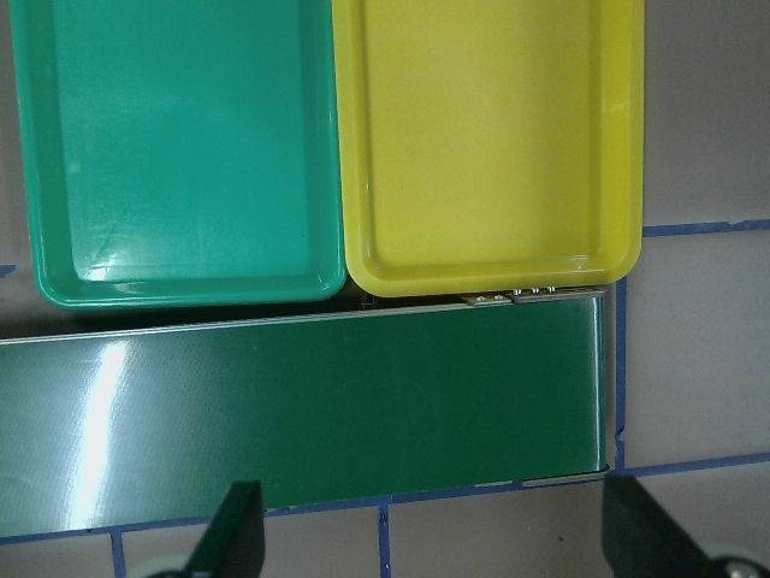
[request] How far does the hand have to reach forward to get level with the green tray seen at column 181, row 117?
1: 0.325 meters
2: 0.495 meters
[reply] 1
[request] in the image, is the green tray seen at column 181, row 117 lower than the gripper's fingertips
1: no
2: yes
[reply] 1
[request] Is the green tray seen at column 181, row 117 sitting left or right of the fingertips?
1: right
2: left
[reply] 2
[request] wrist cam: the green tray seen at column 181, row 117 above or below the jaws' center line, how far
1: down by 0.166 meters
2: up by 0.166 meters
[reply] 2
